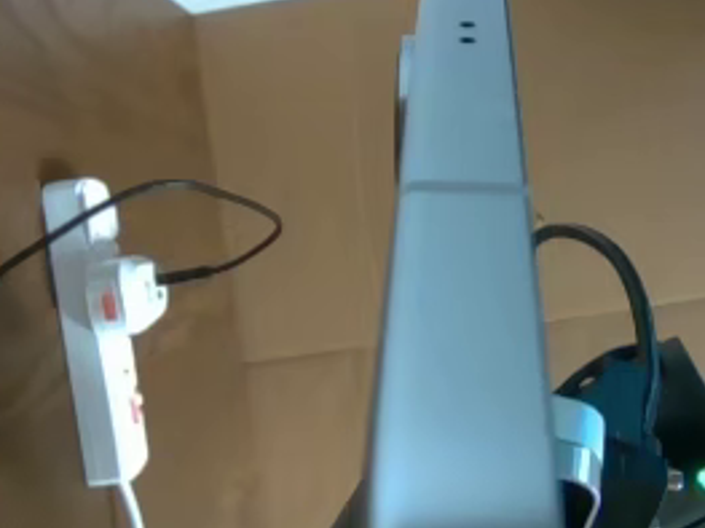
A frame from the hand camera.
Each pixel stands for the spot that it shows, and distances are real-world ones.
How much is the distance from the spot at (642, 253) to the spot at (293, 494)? 49 cm
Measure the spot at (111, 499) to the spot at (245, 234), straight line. 44 cm
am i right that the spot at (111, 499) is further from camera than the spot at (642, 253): no
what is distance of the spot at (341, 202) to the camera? 101 cm
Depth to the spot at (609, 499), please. 19 cm
